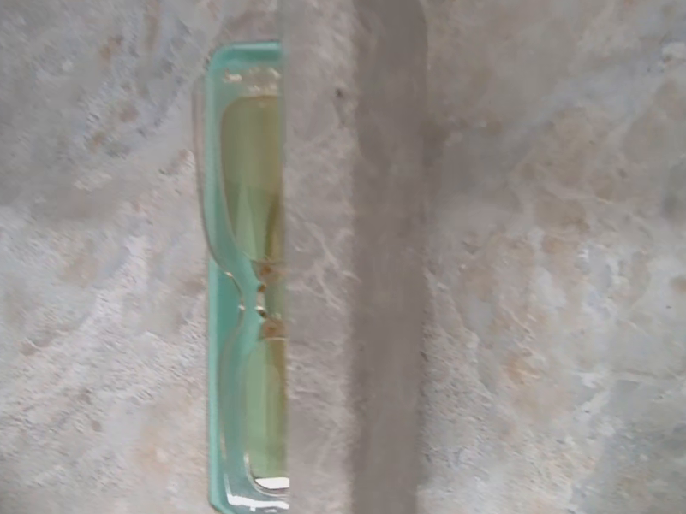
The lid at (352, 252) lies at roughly 124mm from the camera.
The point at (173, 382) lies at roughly 247mm from the camera.
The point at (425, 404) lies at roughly 207mm from the camera.
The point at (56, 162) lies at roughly 271mm from the camera.
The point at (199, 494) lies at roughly 241mm from the camera.
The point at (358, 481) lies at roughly 129mm from the camera.
